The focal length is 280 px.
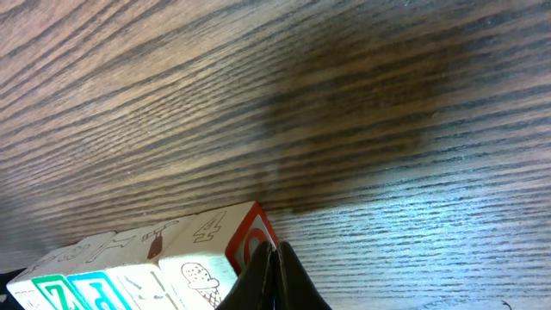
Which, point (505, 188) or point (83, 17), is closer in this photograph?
point (505, 188)

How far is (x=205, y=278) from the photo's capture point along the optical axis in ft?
0.303

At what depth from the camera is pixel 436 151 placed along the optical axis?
0.082 metres

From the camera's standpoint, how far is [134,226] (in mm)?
142

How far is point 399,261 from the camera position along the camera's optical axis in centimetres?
10.1

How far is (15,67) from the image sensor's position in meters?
0.122

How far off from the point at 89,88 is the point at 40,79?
27mm

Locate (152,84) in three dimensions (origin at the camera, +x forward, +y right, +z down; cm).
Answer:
(10.3, -4.5, -2.6)

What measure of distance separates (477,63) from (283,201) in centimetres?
7.3

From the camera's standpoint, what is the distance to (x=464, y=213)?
0.285 ft

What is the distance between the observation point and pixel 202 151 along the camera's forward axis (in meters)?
0.109

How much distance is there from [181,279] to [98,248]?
6.7 centimetres

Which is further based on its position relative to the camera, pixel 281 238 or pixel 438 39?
pixel 281 238

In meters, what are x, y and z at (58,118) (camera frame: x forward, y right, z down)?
(0.127, -0.098, -0.016)

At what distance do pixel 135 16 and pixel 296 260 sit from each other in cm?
9.5

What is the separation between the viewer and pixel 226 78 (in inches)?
3.67

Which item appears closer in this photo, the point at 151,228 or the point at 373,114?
the point at 373,114
